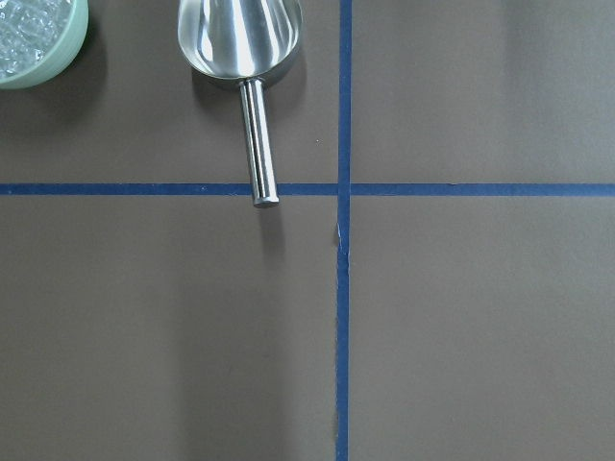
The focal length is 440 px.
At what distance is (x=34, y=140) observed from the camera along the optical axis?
0.383 m

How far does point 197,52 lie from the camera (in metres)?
0.347

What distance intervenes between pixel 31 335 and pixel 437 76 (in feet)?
1.332

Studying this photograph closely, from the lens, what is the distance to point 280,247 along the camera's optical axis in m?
0.370

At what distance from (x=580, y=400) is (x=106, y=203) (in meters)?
0.422

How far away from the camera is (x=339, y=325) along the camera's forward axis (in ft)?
1.198

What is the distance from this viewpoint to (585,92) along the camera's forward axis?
0.363 m

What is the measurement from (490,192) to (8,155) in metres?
0.411

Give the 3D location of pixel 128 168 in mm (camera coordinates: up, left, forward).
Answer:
(52, 154, 378)

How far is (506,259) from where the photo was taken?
36.1 centimetres

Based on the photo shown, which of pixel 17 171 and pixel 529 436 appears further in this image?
pixel 17 171

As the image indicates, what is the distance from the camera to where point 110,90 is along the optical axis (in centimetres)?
38.1

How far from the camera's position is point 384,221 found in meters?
0.367

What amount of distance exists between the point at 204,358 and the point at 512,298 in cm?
25.7

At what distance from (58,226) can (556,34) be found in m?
0.449

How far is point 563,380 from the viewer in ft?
1.166

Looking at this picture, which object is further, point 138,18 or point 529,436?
point 138,18

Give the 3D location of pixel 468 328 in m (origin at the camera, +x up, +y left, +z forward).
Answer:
(-0.081, -0.129, 0.360)

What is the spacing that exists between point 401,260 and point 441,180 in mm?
74

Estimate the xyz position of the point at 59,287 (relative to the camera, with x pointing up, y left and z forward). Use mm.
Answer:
(-50, 212, 377)
